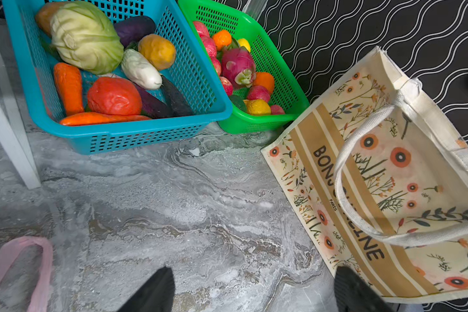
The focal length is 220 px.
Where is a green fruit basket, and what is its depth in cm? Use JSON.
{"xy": [221, 17], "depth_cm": 61.6}
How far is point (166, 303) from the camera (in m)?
0.09
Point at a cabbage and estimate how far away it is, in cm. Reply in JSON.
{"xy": [85, 37], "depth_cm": 31.8}
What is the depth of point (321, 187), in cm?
43.1
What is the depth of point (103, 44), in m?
0.34
